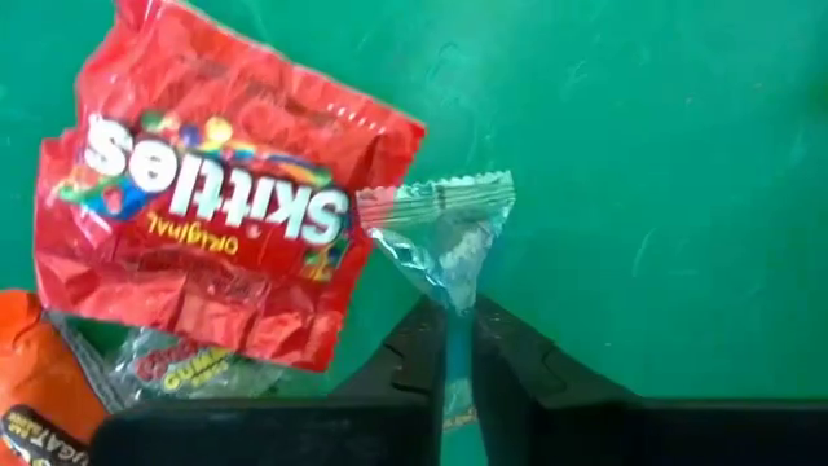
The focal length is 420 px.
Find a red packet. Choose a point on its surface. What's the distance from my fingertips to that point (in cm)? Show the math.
Where the fingertips would meet: at (456, 310), depth ≈ 11.0 cm
Red packet: at (202, 245), depth ≈ 9.8 cm
Ahead = object depth - fingertip depth = 9.8 - 11.0 = -1.2 cm
Right of the fingertips ≈ -6.1 cm
Down from the fingertips ≈ -1.7 cm
Total distance = √(ahead² + right² + down²) = √((-1.2)² + (-6.1)² + (-1.7)²) = 6.4 cm
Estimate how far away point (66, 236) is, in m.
0.09
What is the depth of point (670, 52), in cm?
13.0
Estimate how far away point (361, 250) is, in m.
0.12
